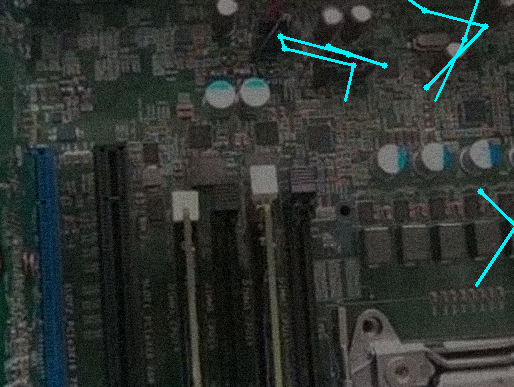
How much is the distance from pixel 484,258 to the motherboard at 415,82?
Roughly 0.054m

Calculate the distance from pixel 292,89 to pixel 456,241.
Roughly 0.062m

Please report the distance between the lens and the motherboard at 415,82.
Roughly 0.194m

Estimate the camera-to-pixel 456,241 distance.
Roughly 0.182m

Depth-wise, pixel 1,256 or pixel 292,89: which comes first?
Pixel 1,256

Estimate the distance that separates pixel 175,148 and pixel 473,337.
Roughly 0.098m

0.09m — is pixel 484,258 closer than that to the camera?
Nope

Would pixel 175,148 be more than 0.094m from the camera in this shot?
Yep

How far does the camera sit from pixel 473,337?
Roughly 0.185m

